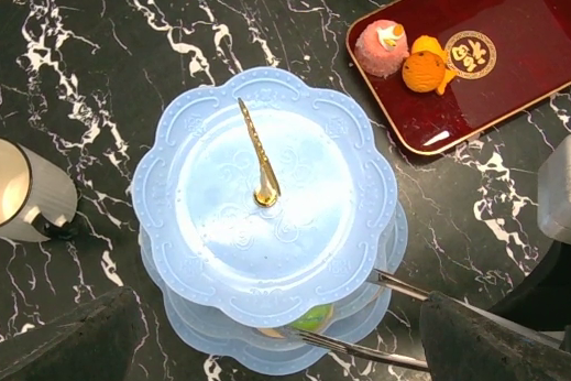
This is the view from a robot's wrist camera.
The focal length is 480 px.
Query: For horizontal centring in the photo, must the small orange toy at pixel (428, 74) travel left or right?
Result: left
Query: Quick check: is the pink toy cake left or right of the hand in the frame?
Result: right
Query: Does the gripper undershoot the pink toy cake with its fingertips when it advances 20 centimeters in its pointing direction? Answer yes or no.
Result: yes
